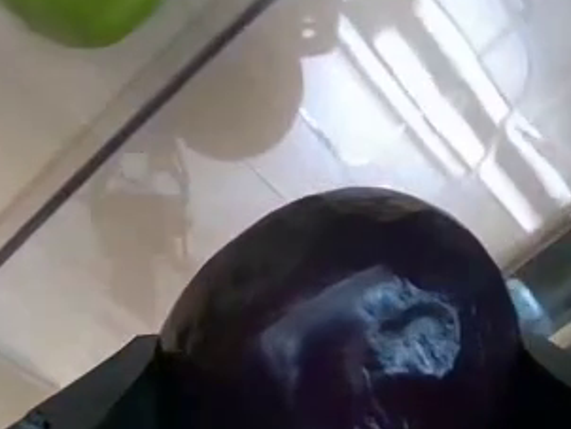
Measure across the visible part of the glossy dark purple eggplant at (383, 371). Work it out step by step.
Physical size ≈ 5.4 cm
Endpoints: (163, 351), (510, 383)
Size in the image = √((510 − 163)² + (383 − 351)²) = 348 px
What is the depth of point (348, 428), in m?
0.085
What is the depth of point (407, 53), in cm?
19.4
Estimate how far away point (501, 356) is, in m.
0.093
